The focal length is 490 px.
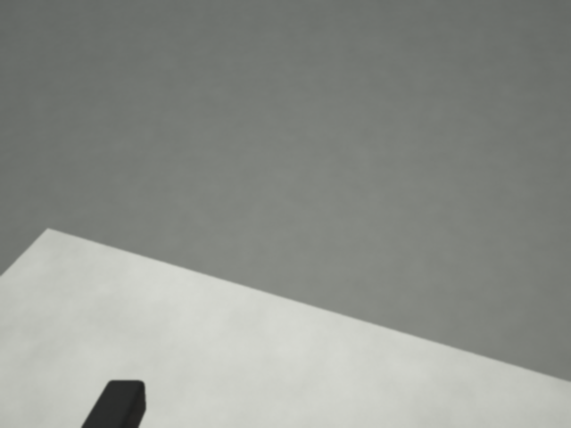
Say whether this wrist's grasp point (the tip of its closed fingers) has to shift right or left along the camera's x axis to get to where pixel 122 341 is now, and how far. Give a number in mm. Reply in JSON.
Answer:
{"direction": "left", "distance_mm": 157}

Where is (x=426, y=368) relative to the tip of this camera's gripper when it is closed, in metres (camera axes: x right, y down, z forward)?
(0.090, 0.077, 0.260)

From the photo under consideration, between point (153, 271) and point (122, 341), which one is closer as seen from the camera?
point (122, 341)

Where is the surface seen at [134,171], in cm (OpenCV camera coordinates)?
(-66.6, -18.7, 214.2)

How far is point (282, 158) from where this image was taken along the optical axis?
2058mm

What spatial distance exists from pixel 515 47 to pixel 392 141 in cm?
93.1

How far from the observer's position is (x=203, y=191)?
1983mm

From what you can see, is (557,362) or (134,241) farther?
(134,241)

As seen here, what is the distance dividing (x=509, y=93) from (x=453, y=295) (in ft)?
3.710

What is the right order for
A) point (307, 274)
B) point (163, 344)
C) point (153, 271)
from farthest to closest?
point (307, 274)
point (153, 271)
point (163, 344)

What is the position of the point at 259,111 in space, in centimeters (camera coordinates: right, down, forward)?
(-12.6, -48.8, 232.7)

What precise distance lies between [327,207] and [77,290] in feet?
4.591

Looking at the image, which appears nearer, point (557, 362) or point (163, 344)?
point (163, 344)

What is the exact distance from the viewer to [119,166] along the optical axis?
2185 millimetres

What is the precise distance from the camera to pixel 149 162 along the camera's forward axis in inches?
85.49

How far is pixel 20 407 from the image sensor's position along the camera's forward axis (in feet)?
1.284

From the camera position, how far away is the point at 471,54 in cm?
240.6

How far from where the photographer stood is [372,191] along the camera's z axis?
6.045 feet

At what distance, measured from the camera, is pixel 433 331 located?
4.619ft

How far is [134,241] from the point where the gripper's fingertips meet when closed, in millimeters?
1834

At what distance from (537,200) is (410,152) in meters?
0.500

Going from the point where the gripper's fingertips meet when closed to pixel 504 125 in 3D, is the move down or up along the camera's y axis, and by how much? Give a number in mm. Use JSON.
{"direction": "up", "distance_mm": 404}

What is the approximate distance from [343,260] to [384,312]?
23.7cm

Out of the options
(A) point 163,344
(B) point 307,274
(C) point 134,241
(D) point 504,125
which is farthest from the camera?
(D) point 504,125

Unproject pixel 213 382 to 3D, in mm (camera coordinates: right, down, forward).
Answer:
(-56, 133, 382)

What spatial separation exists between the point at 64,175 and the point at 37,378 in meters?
1.983

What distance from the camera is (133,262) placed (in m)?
0.483
